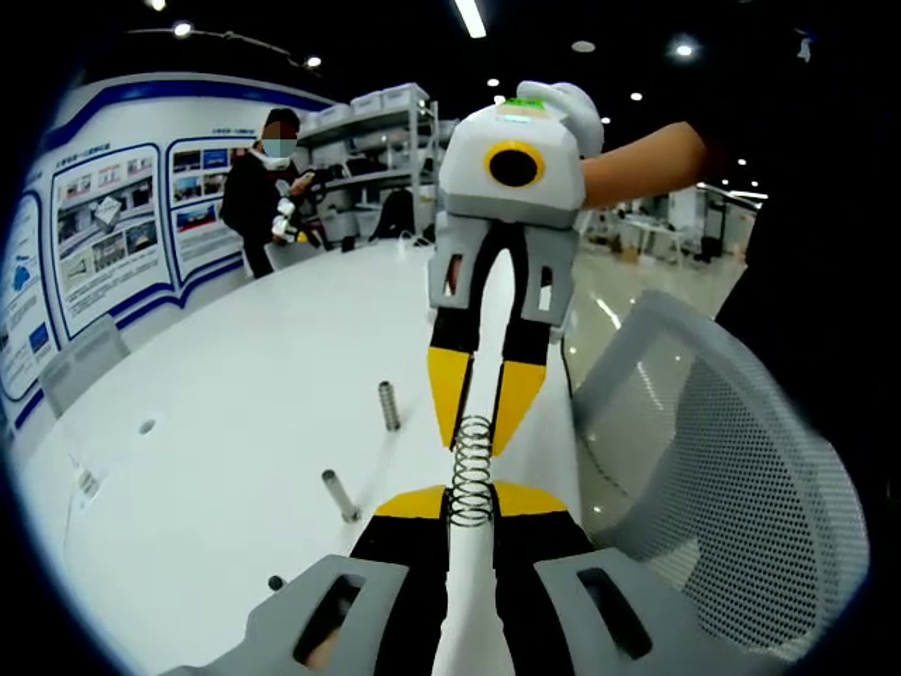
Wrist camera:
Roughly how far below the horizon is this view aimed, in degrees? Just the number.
26

